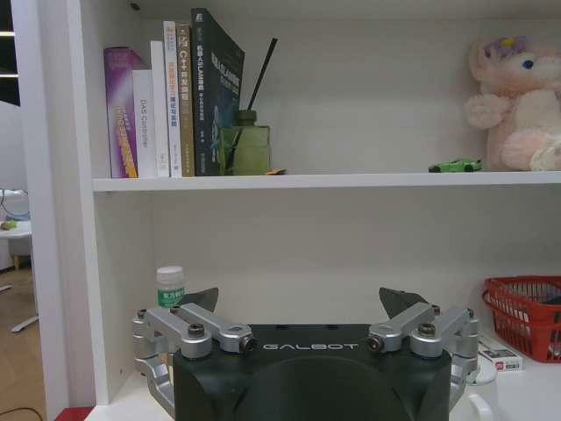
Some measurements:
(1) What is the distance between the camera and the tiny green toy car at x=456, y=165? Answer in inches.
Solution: 21.7 in
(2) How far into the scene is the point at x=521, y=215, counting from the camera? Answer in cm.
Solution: 75.7 cm
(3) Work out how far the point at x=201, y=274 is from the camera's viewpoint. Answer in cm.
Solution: 74.8 cm
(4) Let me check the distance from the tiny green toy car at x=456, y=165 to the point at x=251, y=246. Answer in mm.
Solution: 423 mm
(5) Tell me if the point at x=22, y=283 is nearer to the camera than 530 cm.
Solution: yes
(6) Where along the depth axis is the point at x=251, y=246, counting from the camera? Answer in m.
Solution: 0.745 m
